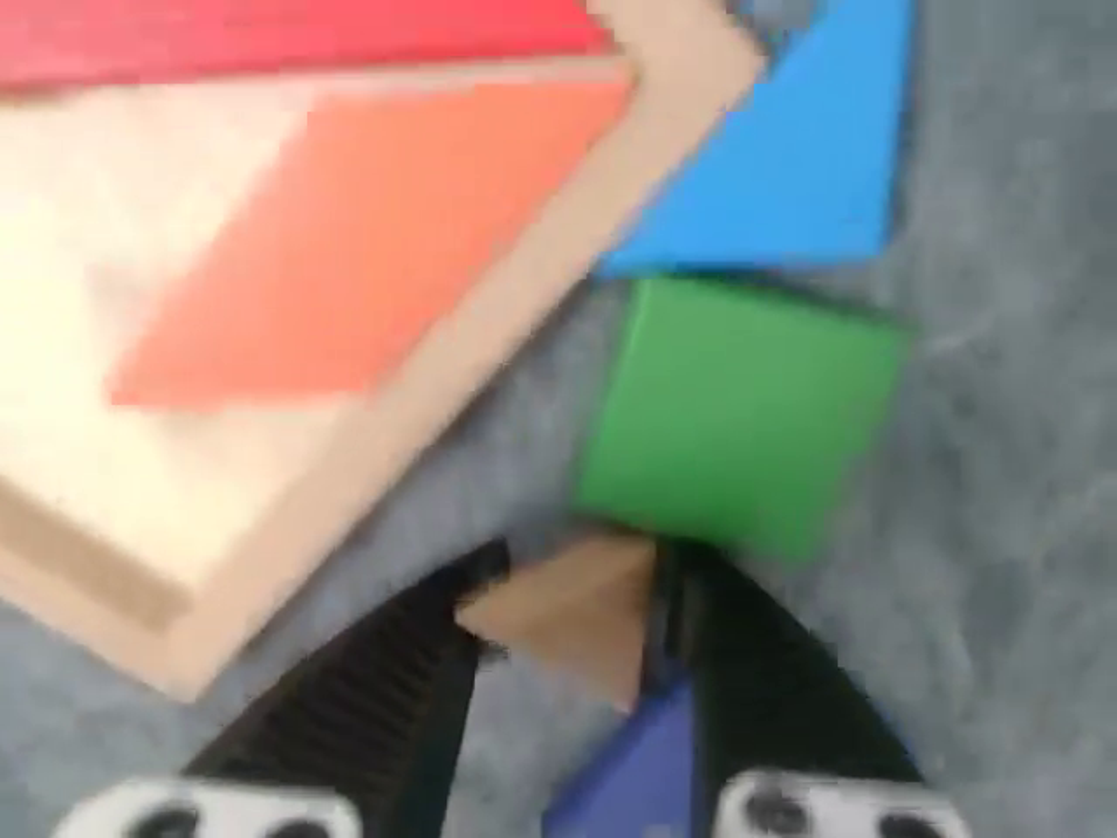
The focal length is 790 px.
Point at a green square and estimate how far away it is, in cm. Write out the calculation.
Position in the image: (740, 409)
Edges: (610, 380), (863, 453)
Apparent size = √((863 − 610)² + (453 − 380)²) = 263 px
Physical size ≈ 3.7 cm
Distance = focal length × physical size / apparent size = 790 × 3.7 / 263 = 11.1 cm
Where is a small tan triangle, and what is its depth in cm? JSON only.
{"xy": [569, 611], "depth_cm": 11.2}
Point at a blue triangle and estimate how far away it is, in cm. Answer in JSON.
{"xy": [786, 147], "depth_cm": 9.1}
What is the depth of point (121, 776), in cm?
14.7
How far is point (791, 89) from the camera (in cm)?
8.9
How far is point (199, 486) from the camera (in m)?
0.117
